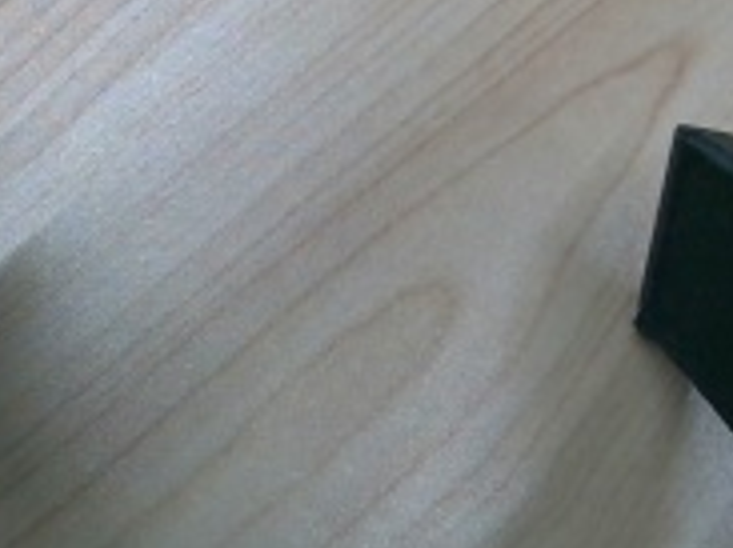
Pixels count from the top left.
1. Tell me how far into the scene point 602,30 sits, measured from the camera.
Maybe 4.9 inches.
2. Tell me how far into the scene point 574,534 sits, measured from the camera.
Maybe 4.0 inches.
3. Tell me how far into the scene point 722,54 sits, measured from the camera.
Maybe 4.9 inches.
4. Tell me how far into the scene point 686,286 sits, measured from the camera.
Maybe 3.6 inches.
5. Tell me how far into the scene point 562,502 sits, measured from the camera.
Maybe 4.1 inches.
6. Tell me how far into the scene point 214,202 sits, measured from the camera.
Maybe 4.3 inches.
